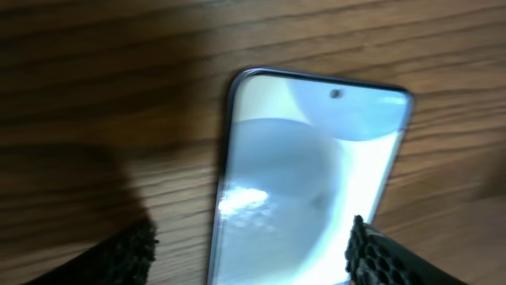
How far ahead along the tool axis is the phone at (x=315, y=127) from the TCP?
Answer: 0.016 meters
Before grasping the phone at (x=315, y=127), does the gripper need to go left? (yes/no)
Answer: no
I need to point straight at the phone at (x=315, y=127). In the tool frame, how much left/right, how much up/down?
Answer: right 0.023 meters, up 0.036 meters
